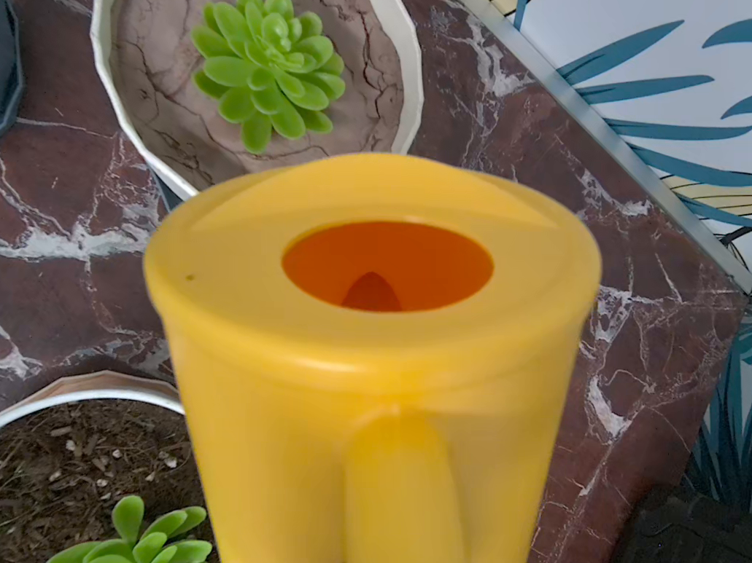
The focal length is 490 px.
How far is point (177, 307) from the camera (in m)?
0.078
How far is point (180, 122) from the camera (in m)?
0.216
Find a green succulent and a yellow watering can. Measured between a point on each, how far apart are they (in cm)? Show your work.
Green succulent: at (271, 68), depth ≈ 20.9 cm
Yellow watering can: at (417, 430), depth ≈ 7.2 cm
Gap across the image ≈ 12.8 cm
Depth gap = 20.9 - 7.2 = 13.7 cm
Distance = √(gap across the image² + depth gap²) = √(12.8² + 13.7²) = 18.7 cm
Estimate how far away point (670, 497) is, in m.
0.441
